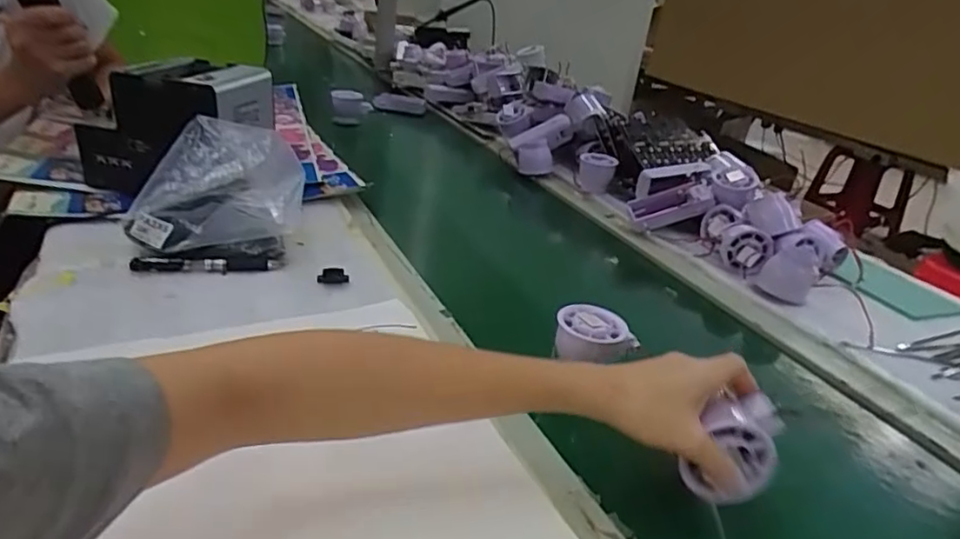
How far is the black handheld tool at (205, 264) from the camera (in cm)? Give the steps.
Opposite edges: (129, 265), (281, 266)
Physical size across the line of sight ≈ 14.8 cm
Apparent size = sqrt((281 - 129)^2 + (266 - 265)^2) = 152 px
Focal length ≈ 630 px
Depth = focal length * physical size / apparent size = 630 * 14.8 / 152 = 61.3 cm
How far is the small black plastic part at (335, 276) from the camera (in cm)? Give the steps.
Opposite edges: (316, 276), (349, 277)
Physical size across the line of sight ≈ 3.2 cm
Apparent size = sqrt((349 - 316)^2 + (277 - 276)^2) = 33 px
Depth = focal length * physical size / apparent size = 630 * 3.2 / 33 = 61.1 cm
